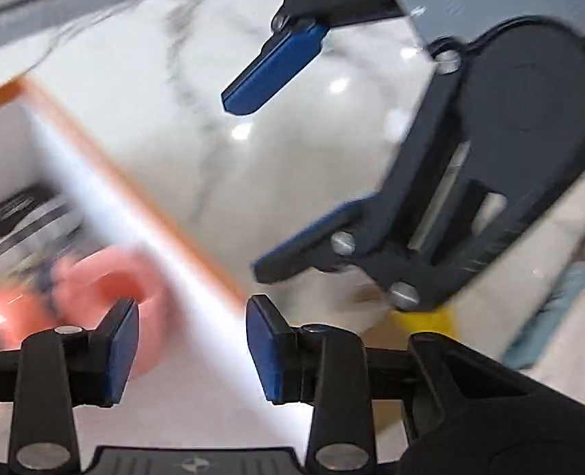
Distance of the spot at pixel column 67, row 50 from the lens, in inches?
20.0
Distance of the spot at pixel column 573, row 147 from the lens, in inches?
4.0
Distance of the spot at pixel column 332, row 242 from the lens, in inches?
6.5
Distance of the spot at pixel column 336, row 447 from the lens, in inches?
2.7
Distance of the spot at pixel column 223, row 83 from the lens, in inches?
19.9
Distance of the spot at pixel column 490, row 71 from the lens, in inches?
4.6
